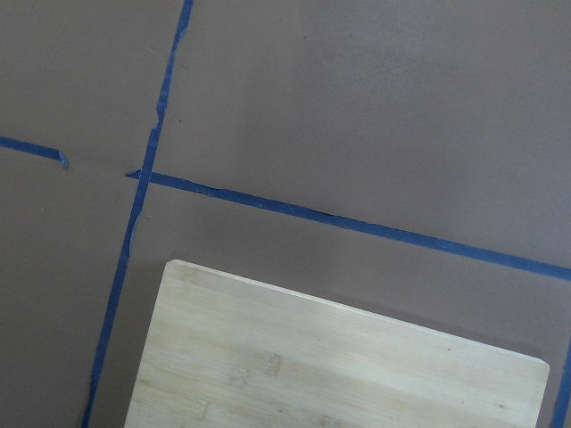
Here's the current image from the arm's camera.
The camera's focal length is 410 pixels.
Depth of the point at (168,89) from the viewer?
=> The point at (168,89) sits about 39.4 cm away.
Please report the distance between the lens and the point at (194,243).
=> About 38.4 cm from the camera.
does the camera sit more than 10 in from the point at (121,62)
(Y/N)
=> Y
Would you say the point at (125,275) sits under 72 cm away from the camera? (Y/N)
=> Y
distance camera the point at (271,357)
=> Somewhere near 36.0 cm.
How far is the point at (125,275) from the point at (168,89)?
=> That's roughly 18.2 cm.
